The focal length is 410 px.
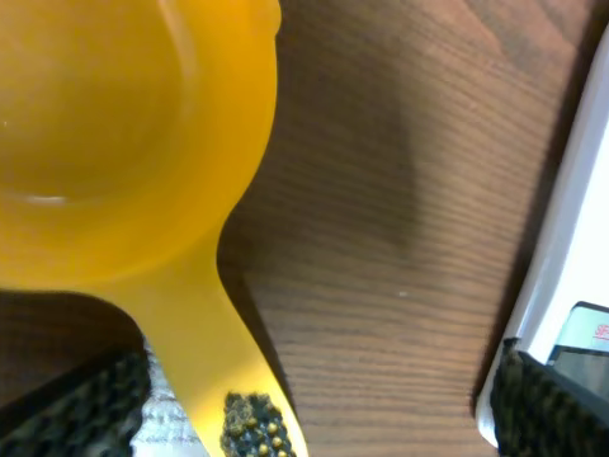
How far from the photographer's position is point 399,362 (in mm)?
135

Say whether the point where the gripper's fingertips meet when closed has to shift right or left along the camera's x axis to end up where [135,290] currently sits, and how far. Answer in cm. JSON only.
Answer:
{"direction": "left", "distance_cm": 3.6}

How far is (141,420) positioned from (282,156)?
2.89 inches

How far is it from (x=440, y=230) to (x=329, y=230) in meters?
0.04

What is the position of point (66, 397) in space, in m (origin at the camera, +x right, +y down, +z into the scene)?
(-0.040, 0.029, 0.071)

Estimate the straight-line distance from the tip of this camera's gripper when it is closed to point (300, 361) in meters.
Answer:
0.03

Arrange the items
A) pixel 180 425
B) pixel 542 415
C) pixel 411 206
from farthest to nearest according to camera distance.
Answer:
1. pixel 411 206
2. pixel 180 425
3. pixel 542 415

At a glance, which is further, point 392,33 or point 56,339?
point 392,33

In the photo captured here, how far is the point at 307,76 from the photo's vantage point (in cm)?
10.6

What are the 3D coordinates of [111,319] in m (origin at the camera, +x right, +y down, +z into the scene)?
(-0.044, 0.021, 0.095)

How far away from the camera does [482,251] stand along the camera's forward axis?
0.14 m

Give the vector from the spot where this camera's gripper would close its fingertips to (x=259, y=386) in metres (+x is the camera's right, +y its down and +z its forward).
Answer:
(-0.014, 0.004, 0.004)

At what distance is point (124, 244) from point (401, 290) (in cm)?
8.4

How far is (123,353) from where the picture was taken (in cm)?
9.1

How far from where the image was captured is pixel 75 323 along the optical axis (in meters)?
0.09

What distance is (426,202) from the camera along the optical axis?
0.13m

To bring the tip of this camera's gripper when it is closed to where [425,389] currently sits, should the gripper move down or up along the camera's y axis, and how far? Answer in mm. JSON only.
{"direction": "down", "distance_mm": 23}

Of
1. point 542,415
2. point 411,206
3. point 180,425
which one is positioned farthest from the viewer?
point 411,206

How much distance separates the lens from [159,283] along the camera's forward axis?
8.4 cm

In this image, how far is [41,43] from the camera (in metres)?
0.08

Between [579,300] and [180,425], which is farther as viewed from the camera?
[579,300]

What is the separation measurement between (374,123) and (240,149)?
0.159 feet

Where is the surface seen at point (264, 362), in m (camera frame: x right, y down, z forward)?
(-0.010, 0.032, 0.100)

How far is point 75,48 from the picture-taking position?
8.4cm

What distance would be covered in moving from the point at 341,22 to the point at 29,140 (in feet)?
0.25

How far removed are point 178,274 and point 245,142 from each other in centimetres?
3.0

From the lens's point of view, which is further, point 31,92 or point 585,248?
point 585,248
